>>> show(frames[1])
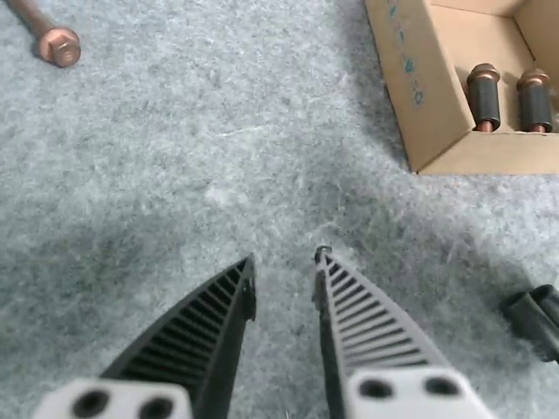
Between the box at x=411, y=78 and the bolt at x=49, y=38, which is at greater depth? Looks like the box.
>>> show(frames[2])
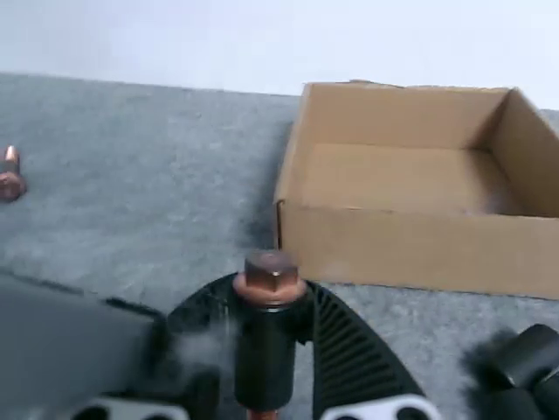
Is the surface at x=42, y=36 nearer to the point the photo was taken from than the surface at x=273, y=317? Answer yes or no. no
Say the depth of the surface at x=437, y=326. The depth is 7 inches.
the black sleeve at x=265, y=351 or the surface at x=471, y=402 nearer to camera The nearer one is the black sleeve at x=265, y=351.
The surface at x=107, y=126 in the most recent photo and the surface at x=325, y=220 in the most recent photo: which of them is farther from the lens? The surface at x=107, y=126 in the most recent photo is the farther one.
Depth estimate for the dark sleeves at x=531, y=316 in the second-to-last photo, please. Roughly 8 inches.
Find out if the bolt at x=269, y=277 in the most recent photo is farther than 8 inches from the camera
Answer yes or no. no
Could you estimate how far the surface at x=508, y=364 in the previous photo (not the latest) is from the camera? Roughly 8 inches from the viewpoint.
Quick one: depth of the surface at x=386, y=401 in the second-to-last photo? 3 inches or so.
